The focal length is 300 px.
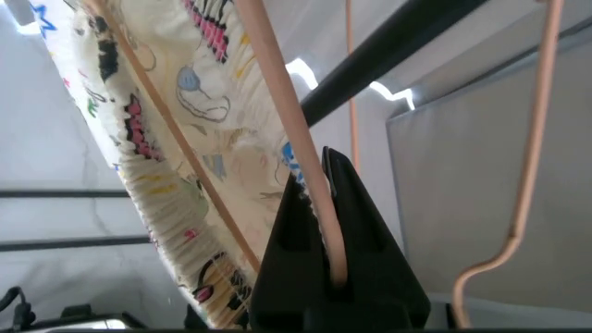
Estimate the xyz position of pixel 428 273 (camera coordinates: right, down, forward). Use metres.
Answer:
(0.537, 0.431, 1.188)

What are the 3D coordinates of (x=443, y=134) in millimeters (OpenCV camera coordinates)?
(582, -122, 1163)

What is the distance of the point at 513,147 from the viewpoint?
935mm

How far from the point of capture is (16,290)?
0.776 meters

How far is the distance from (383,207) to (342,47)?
721 millimetres

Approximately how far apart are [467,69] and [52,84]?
1.356 meters

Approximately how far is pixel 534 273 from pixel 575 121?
448 mm

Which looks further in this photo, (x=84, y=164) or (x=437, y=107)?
(x=437, y=107)

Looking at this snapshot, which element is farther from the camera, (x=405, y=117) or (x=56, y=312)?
(x=405, y=117)

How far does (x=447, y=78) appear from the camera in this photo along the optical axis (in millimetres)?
1130

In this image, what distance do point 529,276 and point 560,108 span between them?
49.8 centimetres

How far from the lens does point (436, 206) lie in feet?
3.841

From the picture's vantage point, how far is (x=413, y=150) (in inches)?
50.38

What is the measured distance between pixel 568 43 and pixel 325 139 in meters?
0.839

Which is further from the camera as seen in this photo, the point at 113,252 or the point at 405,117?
the point at 405,117

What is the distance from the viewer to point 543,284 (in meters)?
0.853

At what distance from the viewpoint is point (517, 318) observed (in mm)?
932

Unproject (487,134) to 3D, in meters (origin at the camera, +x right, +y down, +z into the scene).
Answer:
(0.658, -0.106, 1.013)

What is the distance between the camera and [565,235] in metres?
0.812

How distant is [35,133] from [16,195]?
18.1cm

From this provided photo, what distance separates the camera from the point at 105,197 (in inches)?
35.66
